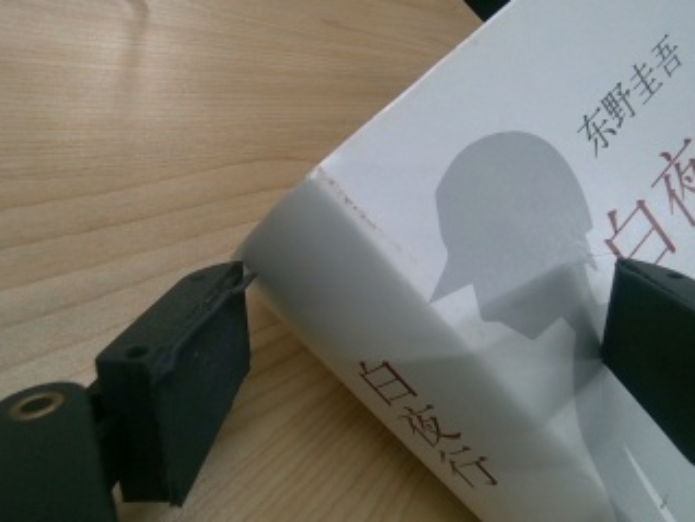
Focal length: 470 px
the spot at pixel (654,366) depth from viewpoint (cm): 8
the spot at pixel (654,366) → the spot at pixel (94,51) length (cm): 19
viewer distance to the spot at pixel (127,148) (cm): 15
